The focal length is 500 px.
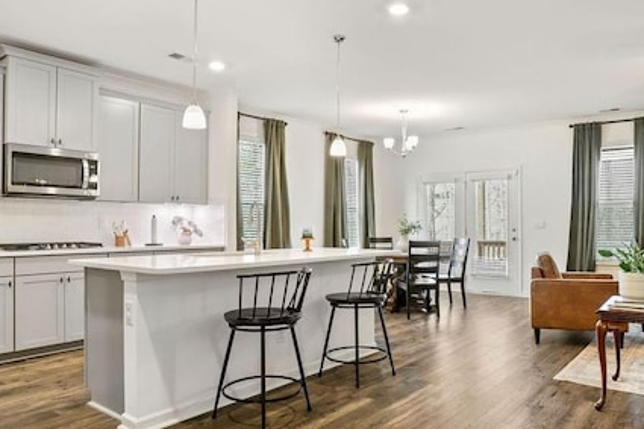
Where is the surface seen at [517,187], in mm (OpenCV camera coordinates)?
(3218, -451, 7982)

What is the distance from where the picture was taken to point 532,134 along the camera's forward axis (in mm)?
7848

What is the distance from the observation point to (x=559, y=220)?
7523mm

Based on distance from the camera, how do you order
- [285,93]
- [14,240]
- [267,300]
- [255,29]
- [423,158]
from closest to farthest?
1. [267,300]
2. [255,29]
3. [14,240]
4. [285,93]
5. [423,158]

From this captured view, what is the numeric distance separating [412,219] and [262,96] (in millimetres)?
3987

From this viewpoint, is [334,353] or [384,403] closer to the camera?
[384,403]

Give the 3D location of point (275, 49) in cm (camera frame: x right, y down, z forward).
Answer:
(-42, -153, 479)

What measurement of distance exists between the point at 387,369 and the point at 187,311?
1718 mm

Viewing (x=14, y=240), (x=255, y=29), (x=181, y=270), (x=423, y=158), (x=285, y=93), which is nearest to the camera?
(x=181, y=270)

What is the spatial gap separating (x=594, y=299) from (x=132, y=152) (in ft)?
16.3

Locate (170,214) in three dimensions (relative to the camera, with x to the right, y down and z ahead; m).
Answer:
(-1.80, 0.01, 6.36)

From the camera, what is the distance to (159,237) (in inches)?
245

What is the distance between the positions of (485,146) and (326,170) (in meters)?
2.76

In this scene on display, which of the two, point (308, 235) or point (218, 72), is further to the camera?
point (218, 72)

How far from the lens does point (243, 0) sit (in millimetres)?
3776

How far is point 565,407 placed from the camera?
307 centimetres

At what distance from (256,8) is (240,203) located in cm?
323

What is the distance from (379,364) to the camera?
418cm

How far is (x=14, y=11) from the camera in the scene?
4.13m

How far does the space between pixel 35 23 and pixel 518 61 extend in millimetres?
4248

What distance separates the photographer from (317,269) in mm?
4112

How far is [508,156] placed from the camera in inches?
319

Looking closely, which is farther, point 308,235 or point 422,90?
point 422,90
